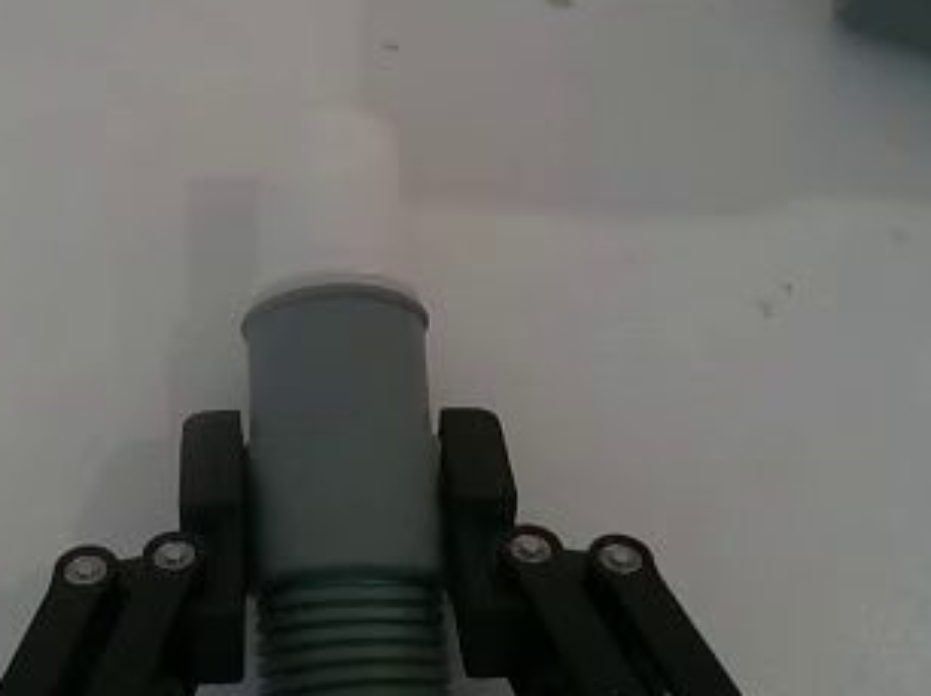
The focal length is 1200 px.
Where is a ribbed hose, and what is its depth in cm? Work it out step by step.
Pixel: (345, 639)
Endpoints: (263, 640), (442, 634)
Size in pixels = √((442 − 263)² + (640 − 634)²) = 179 px
Real size ≈ 2.2 cm
Distance = focal length × real size ÷ size in pixels = 1200 × 2.2 ÷ 179 = 14.7 cm
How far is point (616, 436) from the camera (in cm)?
17.1
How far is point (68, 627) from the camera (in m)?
0.136
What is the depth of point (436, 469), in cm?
15.3
